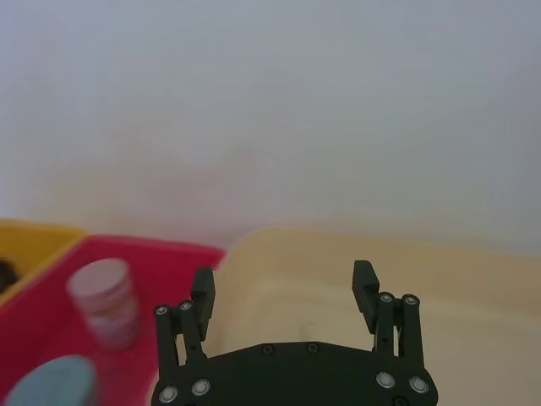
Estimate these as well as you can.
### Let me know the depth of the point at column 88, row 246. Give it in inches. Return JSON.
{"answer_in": 15.0}

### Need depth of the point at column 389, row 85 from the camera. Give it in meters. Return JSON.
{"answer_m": 0.301}

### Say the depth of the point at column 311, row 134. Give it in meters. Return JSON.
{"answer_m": 0.345}

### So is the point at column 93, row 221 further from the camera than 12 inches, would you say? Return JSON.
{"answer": true}

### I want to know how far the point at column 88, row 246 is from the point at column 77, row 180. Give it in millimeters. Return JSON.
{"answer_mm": 122}

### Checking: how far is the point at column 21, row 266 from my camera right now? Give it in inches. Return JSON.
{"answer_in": 16.9}

